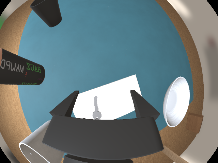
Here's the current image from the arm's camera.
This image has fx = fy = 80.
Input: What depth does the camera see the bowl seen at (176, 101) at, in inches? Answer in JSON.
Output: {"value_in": 8.3}
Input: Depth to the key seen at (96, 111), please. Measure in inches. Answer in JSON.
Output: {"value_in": 5.7}
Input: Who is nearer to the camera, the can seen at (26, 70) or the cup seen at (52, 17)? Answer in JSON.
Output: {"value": "can"}
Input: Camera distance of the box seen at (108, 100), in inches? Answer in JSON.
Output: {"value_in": 6.0}
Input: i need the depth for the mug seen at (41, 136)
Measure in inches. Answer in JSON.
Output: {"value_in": 3.1}
